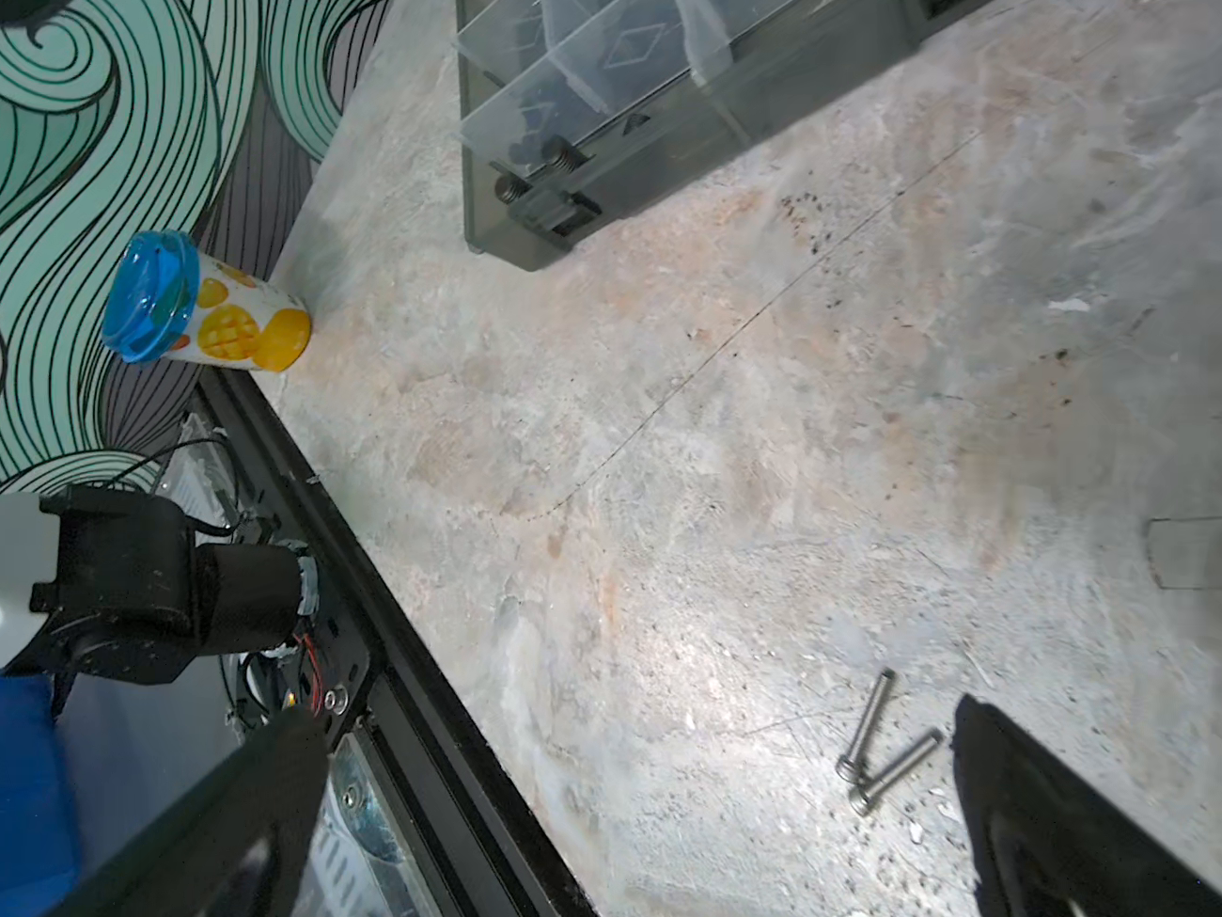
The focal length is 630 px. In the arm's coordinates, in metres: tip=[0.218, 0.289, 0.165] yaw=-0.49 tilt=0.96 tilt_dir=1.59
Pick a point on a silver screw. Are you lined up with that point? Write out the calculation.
Silver screw: at (847, 769)
Spot straight below the gripper: (889, 673)
Error right in the picture ≈ -0.016 m
Error up in the picture ≈ -0.029 m
Picture right, in the arm's axes = (cos(yaw), sin(yaw)) = (cos(-0.49), sin(-0.49)) = (0.882, -0.471)
Picture up, in the arm's axes = (-sin(yaw), cos(yaw)) = (0.471, 0.882)
Move = error right × picture right + error up × picture up = -0.016 × (0.882, -0.471) + (-0.029) × (0.471, 0.882) = (-0.028, -0.018) m
Target = tip + move = (0.218, 0.289) + (-0.028, -0.018) = (0.190, 0.271) m
Length of the move = √((-0.028)² + (-0.018)²) = 0.033 m
Lined up (within 0.02 m)? 0.033 ≥ 0.02, so no
